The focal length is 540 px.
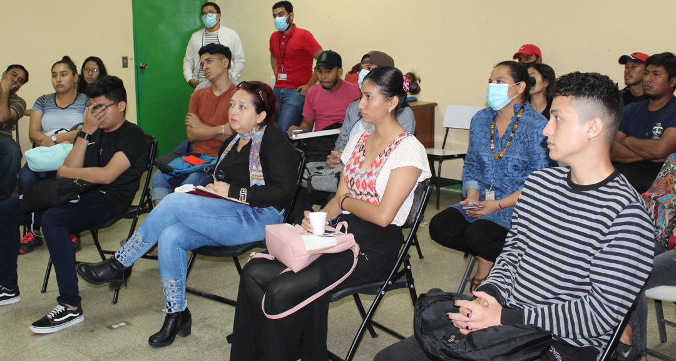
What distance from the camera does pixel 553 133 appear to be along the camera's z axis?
1660 millimetres

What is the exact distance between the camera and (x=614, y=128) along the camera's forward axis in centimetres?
162

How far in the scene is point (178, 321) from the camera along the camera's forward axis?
2.72 m

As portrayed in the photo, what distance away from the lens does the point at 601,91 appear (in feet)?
5.24

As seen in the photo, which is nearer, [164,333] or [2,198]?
[164,333]

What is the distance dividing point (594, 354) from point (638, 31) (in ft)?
13.0

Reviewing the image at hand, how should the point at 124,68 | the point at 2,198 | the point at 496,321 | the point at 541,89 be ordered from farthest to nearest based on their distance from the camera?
the point at 124,68, the point at 2,198, the point at 541,89, the point at 496,321

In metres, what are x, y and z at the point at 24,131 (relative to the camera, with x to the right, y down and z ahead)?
(-3.66, -0.57, 6.30)

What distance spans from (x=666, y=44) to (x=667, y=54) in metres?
0.71

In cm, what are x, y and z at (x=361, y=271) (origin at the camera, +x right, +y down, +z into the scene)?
(10, 38, 224)

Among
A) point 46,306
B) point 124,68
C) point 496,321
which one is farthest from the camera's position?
point 124,68

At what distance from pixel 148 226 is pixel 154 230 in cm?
4

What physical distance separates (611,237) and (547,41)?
4122mm

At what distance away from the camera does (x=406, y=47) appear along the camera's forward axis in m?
6.12

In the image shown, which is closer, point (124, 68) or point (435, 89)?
point (435, 89)

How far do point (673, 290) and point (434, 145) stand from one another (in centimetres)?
413

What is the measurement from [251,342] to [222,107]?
7.64 feet

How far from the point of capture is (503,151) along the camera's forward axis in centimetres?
293

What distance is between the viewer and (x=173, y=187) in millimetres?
3891

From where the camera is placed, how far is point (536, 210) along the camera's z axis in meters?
1.74

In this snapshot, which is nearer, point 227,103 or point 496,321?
point 496,321

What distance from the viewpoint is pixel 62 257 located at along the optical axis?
2898mm

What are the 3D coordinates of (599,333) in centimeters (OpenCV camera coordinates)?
(75, 44, 154)
